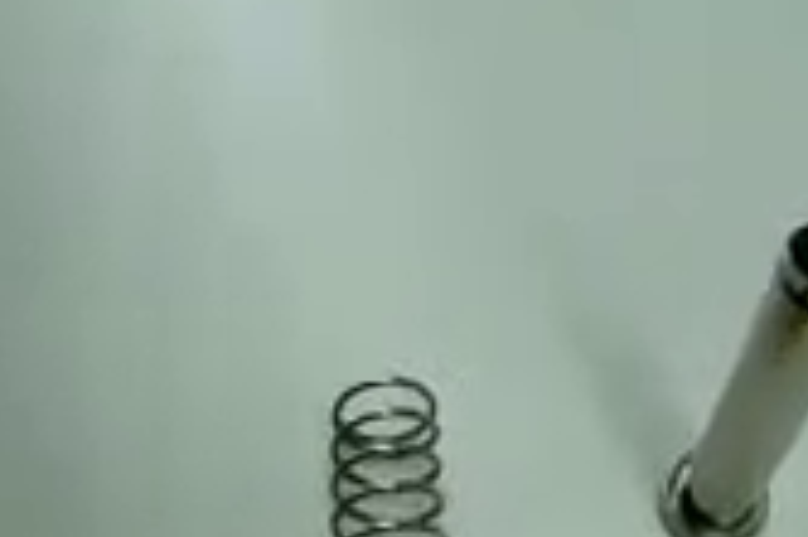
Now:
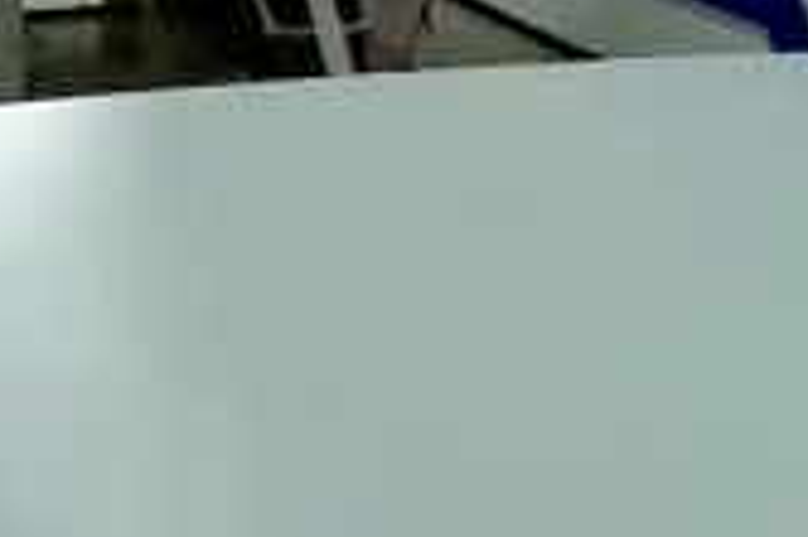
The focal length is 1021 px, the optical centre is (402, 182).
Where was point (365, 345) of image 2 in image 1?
out of view
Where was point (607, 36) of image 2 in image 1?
out of view
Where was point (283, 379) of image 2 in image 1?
out of view
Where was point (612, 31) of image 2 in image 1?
out of view
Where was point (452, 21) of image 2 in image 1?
out of view
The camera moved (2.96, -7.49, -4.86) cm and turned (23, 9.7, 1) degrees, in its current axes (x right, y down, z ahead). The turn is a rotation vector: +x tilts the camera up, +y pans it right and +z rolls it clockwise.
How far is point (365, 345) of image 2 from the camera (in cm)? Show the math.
Same point in image 1: out of view, so can't triangulate
Depth ≈ 43.0 cm
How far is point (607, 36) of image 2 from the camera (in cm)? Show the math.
Same point in image 1: out of view, so can't triangulate
Depth ≈ 357.4 cm
